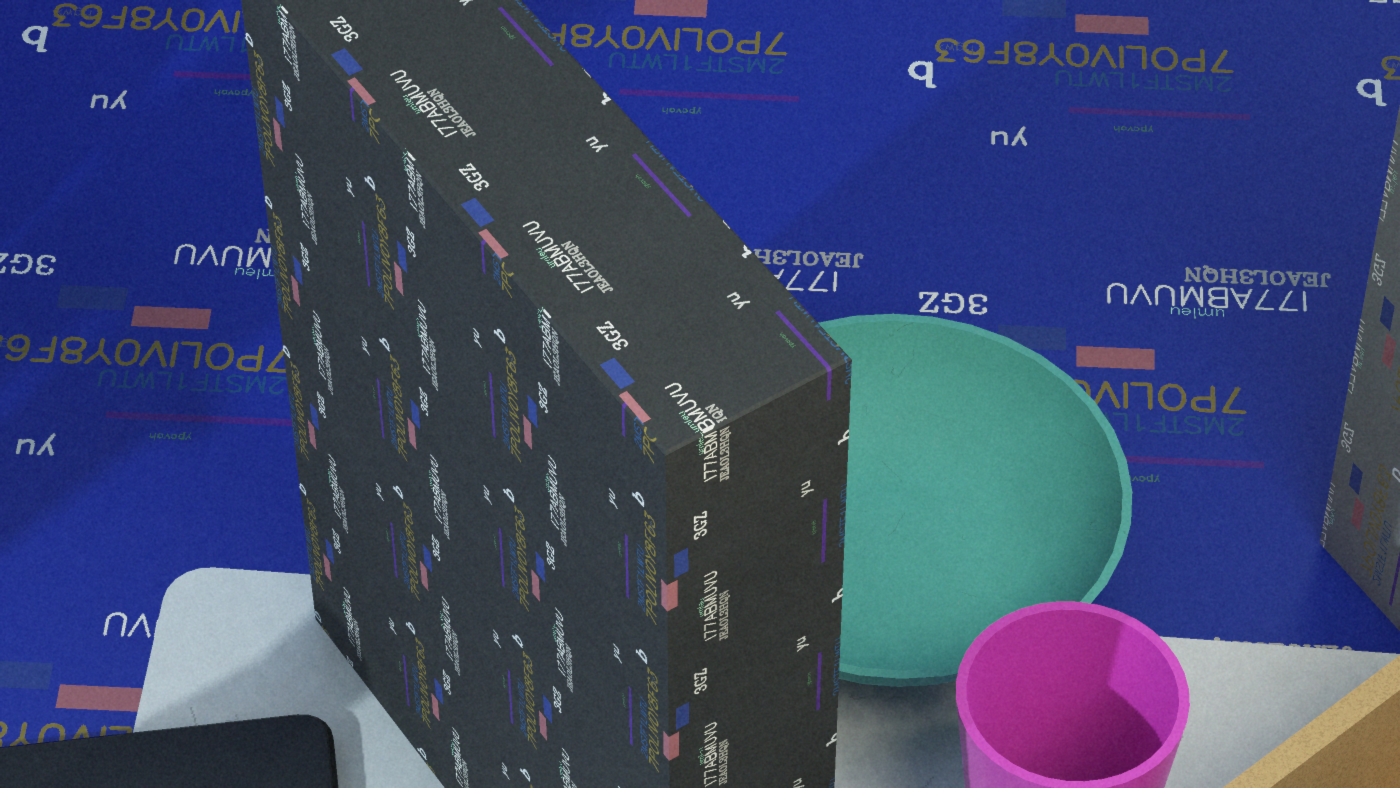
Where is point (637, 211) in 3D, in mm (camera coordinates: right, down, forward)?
(-15, -45, 1004)

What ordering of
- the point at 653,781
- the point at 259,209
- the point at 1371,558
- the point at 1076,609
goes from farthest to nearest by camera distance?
the point at 259,209 → the point at 1371,558 → the point at 1076,609 → the point at 653,781

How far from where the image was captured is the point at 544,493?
1.039m

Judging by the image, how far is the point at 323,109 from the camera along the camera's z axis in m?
1.056

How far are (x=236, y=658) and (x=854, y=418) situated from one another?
21.2 centimetres

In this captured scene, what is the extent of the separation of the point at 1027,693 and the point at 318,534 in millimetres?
219

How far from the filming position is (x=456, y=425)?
1.076m

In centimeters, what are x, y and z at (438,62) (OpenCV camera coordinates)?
(-6.6, -8.4, 103.7)

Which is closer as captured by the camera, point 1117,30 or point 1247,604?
point 1247,604

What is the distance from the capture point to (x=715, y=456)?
38.07 inches

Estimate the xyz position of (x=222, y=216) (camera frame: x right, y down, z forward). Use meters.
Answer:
(-0.162, -0.060, 1.391)

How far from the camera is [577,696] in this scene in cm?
108.8

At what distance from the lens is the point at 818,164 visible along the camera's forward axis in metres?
1.406

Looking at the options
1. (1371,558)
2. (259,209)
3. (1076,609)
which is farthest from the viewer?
(259,209)

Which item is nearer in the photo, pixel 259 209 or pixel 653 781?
pixel 653 781

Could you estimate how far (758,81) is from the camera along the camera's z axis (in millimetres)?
1432

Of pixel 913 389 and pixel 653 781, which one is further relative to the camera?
pixel 913 389

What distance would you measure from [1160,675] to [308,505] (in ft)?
0.857

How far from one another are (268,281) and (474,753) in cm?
24.1

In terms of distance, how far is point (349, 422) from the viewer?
45.53 inches

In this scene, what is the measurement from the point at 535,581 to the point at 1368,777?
0.273m

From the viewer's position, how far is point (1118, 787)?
1128 mm

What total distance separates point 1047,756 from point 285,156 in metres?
0.294
